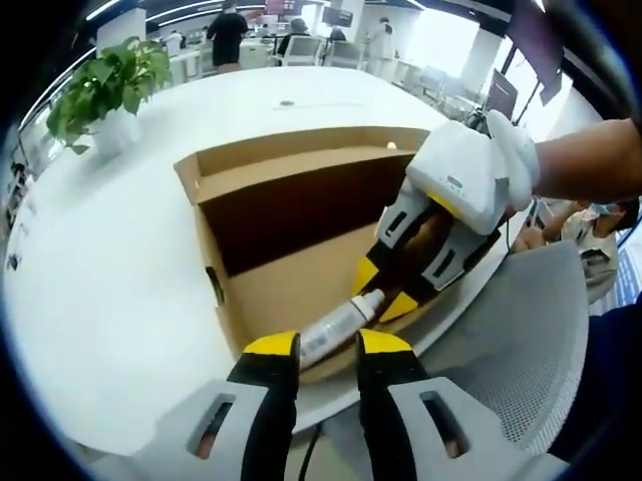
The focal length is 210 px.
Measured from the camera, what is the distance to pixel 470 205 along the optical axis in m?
0.10

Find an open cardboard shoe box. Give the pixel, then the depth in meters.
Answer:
(291,190), 0.201 meters

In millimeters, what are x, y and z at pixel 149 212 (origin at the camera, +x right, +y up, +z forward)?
(-271, 39, 233)

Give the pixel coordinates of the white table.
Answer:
(99,281)

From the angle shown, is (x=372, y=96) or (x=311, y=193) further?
(x=372, y=96)

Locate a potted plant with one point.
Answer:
(106, 90)

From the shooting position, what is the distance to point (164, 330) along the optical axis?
6.28 inches

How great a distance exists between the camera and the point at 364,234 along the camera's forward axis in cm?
27.1

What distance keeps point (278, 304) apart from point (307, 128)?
36.7 cm

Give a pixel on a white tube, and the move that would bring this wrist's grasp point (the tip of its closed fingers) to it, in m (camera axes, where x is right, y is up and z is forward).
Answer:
(331, 327), offset (0.005, -0.027, 0.049)

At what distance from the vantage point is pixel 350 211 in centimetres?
27.8

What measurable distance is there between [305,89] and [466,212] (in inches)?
27.54

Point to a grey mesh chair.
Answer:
[521, 341]

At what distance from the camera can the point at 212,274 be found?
0.13 metres

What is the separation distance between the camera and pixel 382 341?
0.09 meters

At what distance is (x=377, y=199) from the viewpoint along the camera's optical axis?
28.9 centimetres

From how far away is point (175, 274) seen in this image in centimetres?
19.7

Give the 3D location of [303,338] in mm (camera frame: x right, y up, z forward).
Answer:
(-22, -85, 165)

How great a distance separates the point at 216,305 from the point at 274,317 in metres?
0.06

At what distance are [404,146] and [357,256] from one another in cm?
19.1

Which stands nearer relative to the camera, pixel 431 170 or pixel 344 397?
pixel 431 170
